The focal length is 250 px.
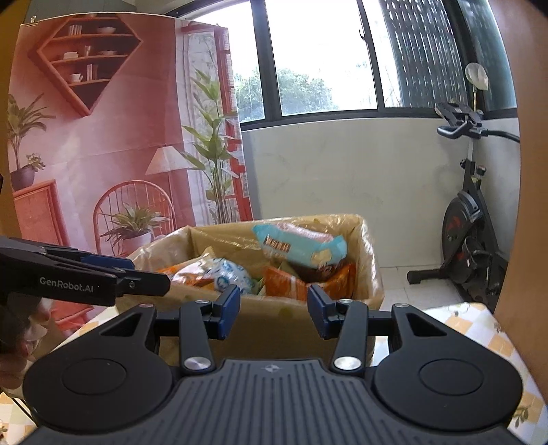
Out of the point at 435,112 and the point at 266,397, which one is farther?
the point at 435,112

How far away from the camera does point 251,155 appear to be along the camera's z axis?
1.617 meters

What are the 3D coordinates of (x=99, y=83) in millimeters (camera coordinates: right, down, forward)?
(-738, -618, 777)

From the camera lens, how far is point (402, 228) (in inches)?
57.52

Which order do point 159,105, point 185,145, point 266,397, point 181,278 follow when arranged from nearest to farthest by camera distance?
point 266,397, point 181,278, point 159,105, point 185,145

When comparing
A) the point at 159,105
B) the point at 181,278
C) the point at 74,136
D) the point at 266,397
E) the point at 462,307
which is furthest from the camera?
the point at 159,105

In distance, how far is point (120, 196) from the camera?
0.952m

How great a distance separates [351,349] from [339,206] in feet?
5.061

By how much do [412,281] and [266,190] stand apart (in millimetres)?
1089

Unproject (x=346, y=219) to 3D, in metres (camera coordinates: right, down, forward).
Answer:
(0.102, -0.011, 0.339)

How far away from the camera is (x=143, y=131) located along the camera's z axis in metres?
0.985

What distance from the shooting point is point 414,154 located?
131.4 cm

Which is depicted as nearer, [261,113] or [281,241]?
[281,241]

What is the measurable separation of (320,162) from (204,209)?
2.438 ft

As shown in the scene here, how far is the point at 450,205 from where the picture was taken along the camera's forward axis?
46.82 inches

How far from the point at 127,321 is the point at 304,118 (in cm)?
168.2

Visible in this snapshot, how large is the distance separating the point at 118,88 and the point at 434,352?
4.100 feet

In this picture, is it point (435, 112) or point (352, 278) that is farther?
point (435, 112)

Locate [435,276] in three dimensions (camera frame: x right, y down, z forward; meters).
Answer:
(0.989, 0.297, 1.302)

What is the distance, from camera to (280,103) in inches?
62.77

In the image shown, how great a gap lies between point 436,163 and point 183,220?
1474 millimetres

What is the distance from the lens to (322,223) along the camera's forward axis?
1.157 feet

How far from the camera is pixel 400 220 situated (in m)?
1.449
